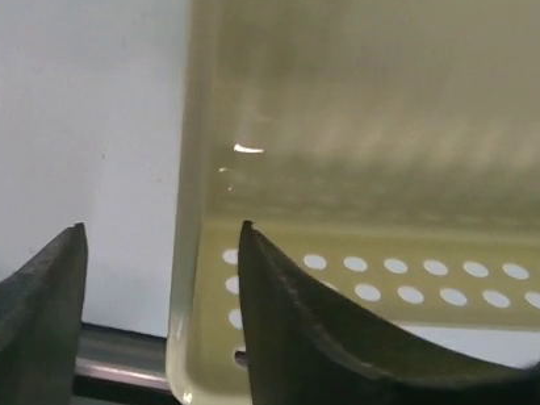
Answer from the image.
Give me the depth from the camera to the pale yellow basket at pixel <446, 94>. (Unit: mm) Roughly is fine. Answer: ~217 mm
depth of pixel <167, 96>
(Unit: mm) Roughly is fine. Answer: ~201 mm
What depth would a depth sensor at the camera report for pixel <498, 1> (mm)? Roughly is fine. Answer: ~204 mm
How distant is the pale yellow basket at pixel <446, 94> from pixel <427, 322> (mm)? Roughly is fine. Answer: ~82 mm
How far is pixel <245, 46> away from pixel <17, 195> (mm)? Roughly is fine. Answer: ~105 mm
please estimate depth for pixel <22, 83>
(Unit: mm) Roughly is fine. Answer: ~191 mm
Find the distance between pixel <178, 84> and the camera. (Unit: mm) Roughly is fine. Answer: ~200 mm
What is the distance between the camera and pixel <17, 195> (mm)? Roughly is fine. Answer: ~212 mm
